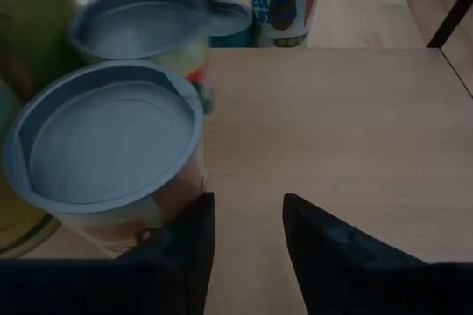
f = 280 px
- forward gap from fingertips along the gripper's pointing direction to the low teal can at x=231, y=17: 19.9cm
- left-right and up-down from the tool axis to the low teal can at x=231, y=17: 0.8cm left / 9.1cm up
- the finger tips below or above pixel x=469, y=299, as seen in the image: above
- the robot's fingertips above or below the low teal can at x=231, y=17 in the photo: below
